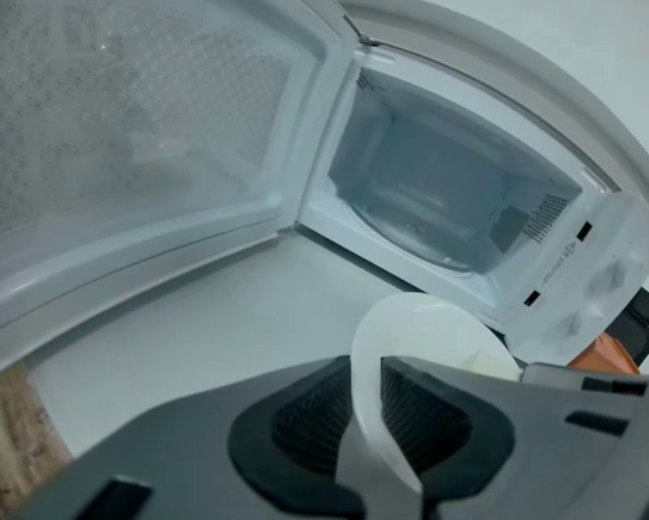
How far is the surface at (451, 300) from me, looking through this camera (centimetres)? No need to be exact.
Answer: 24 centimetres.
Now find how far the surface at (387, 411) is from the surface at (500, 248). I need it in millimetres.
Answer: 314 millimetres.
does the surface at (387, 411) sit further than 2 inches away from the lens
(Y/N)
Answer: Y.
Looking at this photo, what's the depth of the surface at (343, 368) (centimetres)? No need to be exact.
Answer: 10 centimetres.
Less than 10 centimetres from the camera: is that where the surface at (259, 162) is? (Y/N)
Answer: N.
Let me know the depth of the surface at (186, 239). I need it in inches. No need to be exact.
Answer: 6 inches.
